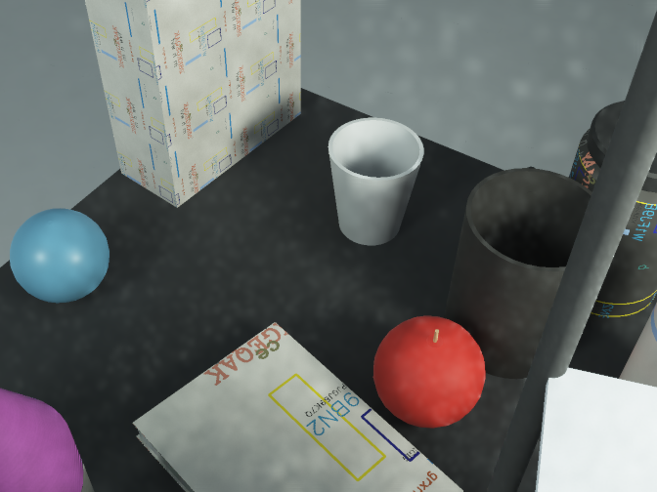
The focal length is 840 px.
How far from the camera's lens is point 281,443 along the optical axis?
20.28 inches

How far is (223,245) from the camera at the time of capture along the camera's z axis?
0.65 meters

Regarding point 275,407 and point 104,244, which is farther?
point 104,244

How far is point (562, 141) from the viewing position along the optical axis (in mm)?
1891

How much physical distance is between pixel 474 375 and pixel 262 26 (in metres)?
0.32

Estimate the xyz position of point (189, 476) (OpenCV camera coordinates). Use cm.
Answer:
(-8.3, 13.7, 49.9)

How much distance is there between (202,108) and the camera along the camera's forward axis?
64.0cm

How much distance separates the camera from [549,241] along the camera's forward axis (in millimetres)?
586

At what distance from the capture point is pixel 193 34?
0.59 meters

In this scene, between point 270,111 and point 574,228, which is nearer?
point 574,228

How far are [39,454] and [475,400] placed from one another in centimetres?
27.4

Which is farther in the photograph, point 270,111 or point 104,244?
point 270,111

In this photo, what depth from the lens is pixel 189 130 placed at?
2.098 feet

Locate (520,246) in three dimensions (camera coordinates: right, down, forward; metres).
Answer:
(0.139, 0.000, 0.601)

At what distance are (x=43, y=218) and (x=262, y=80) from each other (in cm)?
21.4

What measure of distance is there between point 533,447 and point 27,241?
365mm

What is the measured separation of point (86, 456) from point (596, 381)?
0.34 metres

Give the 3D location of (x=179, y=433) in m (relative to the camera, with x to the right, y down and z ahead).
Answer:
(-0.092, 0.116, 0.518)

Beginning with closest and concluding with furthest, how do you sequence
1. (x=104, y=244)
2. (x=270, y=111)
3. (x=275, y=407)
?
(x=275, y=407)
(x=104, y=244)
(x=270, y=111)

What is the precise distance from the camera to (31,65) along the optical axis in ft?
6.66

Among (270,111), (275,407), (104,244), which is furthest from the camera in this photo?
(270,111)

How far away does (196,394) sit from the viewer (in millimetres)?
537

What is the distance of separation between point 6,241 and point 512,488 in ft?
4.74
